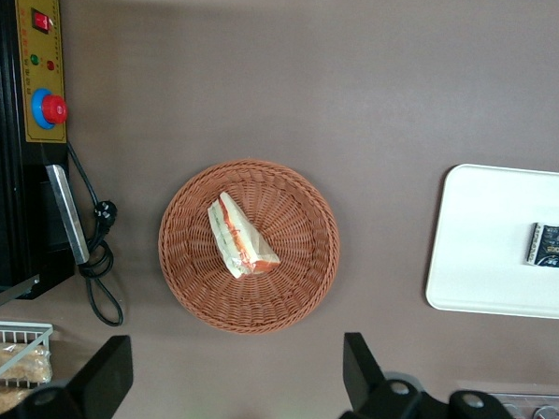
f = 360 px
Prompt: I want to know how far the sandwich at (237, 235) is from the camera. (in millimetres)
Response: 537 mm

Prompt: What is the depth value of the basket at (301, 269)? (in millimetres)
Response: 634 mm

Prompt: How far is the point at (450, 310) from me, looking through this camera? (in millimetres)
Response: 662 mm

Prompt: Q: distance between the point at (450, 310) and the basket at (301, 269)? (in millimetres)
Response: 291 mm

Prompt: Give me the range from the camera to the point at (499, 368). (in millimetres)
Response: 681 mm

